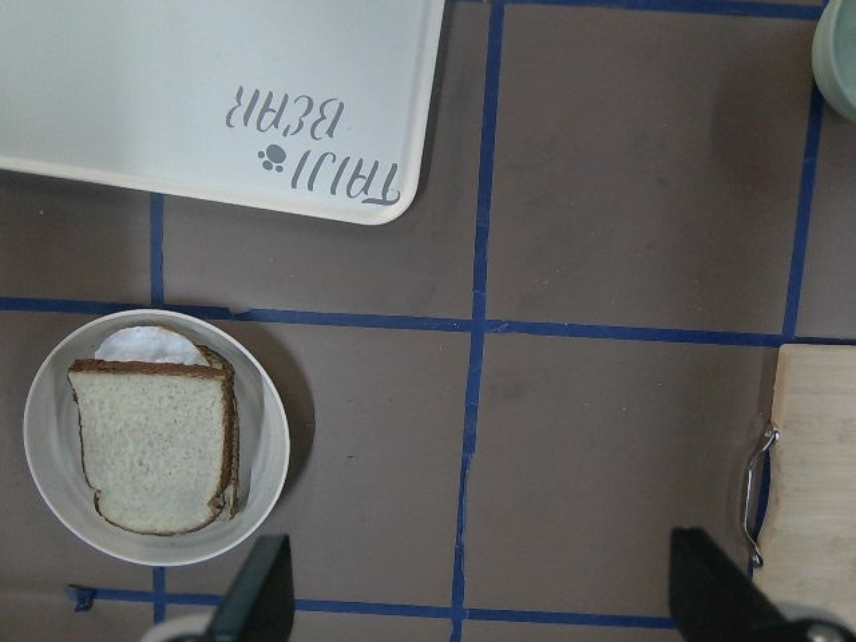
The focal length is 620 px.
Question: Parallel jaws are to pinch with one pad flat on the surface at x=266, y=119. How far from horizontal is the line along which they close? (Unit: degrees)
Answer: 89

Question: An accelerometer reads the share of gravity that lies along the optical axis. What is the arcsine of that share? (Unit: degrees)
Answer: 82

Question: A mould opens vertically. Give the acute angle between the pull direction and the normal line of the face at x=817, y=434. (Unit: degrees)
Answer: 1

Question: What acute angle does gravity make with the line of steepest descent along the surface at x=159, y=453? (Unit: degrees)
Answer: 79

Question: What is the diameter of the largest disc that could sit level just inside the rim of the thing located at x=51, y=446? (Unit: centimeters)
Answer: 19

